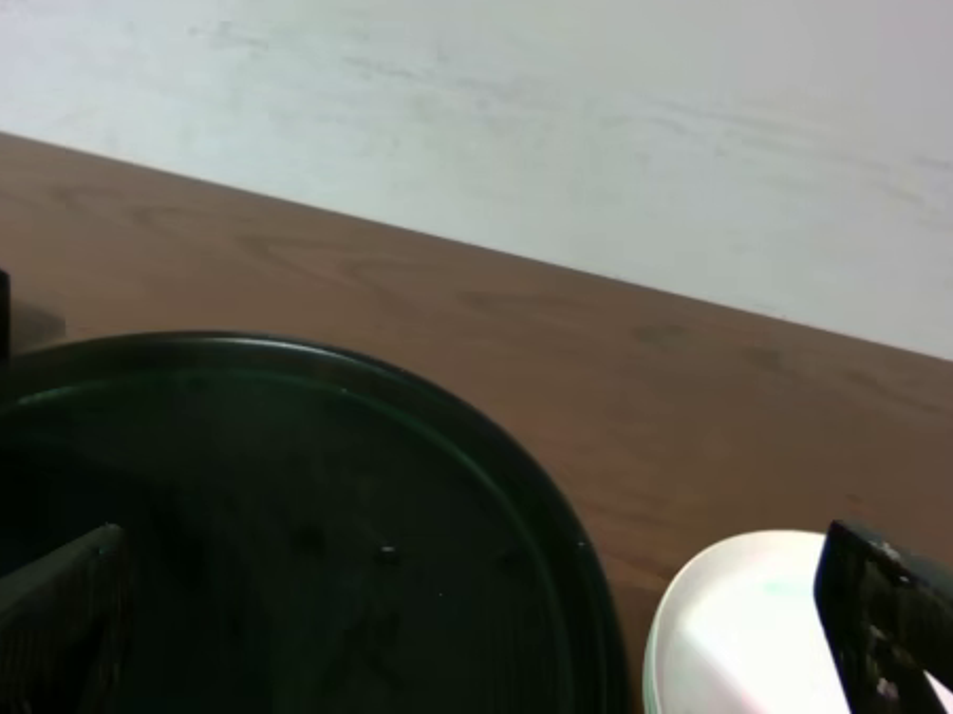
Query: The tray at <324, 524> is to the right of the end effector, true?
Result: No.
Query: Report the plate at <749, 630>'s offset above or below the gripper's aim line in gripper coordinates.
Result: In the gripper's frame, the vertical correction needed to align with the plate at <749, 630> is 17.5 centimetres down.
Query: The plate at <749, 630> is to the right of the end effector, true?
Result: Yes.
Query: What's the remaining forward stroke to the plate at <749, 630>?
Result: To be level with the plate at <749, 630>, the gripper must still advance 14.9 centimetres.
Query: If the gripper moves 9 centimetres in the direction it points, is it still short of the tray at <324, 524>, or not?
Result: Yes.
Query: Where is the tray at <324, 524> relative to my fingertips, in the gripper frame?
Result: Measured from the fingertips in the gripper's own frame, the tray at <324, 524> lies 6.9 centimetres left, 15.0 centimetres down and 18.8 centimetres forward.
